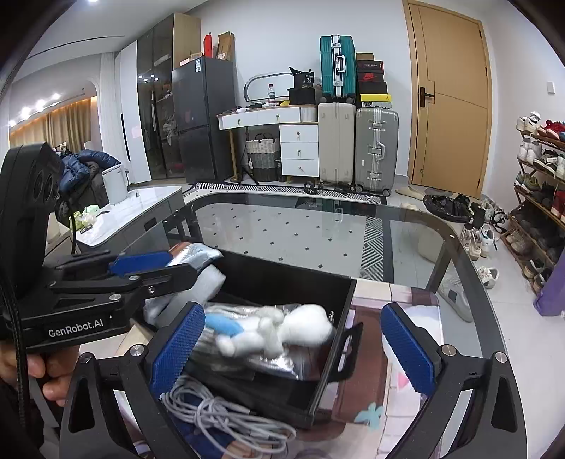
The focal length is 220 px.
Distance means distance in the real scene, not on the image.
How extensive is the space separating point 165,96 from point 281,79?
4.639 ft

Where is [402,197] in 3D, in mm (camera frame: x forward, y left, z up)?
(1684, -946, 412)

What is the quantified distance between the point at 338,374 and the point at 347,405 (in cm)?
5.5

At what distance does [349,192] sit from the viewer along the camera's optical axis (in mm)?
1756

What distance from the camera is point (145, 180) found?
256.8cm

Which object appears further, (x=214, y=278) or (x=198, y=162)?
(x=198, y=162)

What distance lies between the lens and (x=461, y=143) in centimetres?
152.5

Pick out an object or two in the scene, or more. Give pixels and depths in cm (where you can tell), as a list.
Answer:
- white plush toy (282, 332): 14.5 cm
- box (339, 339): 13.1 cm
- glass table (301, 229)

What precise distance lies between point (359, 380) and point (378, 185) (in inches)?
68.45

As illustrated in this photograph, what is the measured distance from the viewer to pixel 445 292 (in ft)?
0.839

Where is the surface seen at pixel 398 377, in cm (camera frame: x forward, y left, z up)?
(16.2, -10.1, -12.7)

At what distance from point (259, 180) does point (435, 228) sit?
1.938 m

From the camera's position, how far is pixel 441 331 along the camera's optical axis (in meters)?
0.196

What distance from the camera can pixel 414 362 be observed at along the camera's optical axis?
0.225 feet

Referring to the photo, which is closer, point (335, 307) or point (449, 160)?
point (335, 307)

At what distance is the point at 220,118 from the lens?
1783 mm

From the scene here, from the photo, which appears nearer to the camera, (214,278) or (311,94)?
(214,278)

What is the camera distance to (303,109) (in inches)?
61.21
